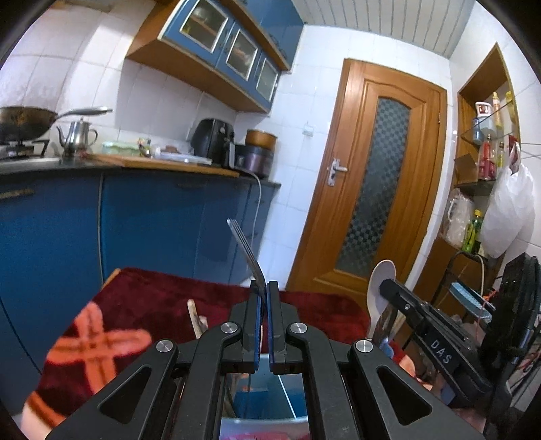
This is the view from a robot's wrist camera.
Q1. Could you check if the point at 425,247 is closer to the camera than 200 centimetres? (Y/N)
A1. Y

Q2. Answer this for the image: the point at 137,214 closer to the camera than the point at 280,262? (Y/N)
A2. Y

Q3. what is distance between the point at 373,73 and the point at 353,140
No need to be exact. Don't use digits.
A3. Sixty centimetres

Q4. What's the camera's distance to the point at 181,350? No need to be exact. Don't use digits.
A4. Six centimetres

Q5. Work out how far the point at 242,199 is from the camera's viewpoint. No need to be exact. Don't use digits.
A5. One hundred fifteen centimetres

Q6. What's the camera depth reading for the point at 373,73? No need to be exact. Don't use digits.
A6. One hundred three centimetres

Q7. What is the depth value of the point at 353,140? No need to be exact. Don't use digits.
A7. One hundred nineteen centimetres

